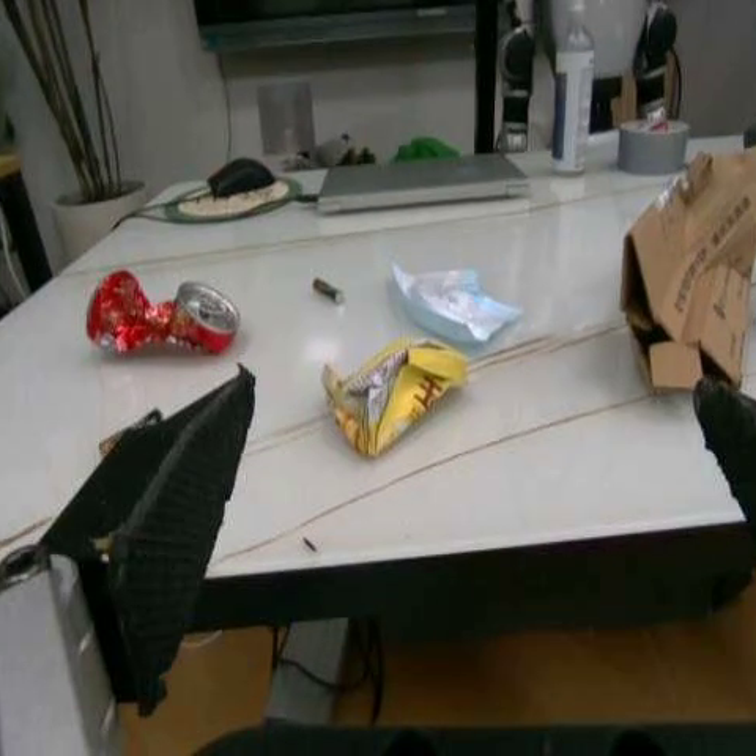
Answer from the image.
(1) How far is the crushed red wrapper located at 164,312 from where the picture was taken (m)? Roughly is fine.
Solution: 0.45 metres
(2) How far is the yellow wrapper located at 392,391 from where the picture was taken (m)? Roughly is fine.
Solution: 0.34 metres
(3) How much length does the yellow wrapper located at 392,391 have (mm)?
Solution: 96 millimetres
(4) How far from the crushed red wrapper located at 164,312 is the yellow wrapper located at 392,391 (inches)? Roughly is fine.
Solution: 9 inches
